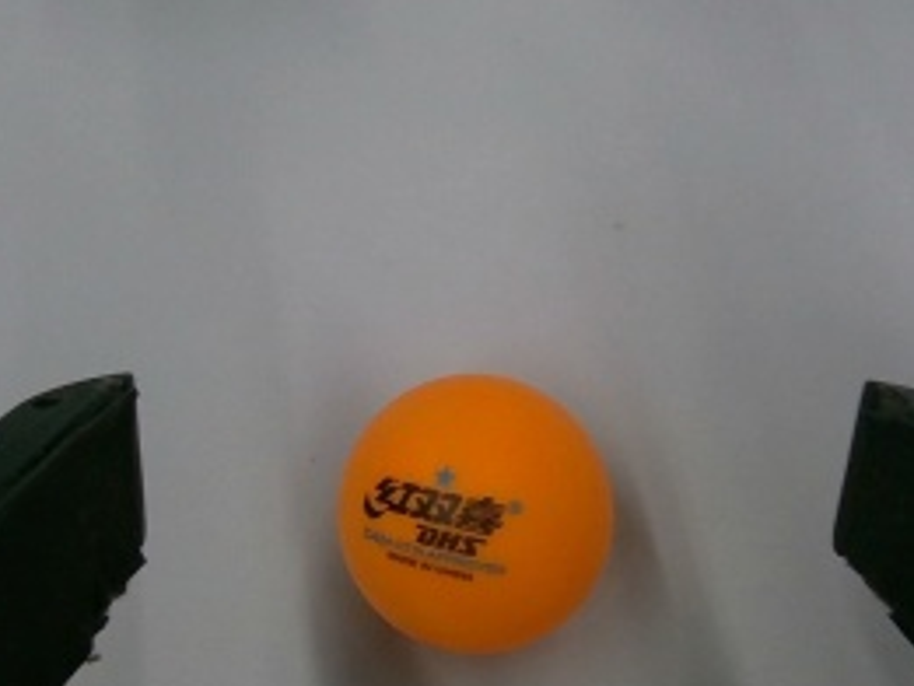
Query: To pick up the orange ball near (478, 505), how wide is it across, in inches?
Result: Close to 1.5 inches.
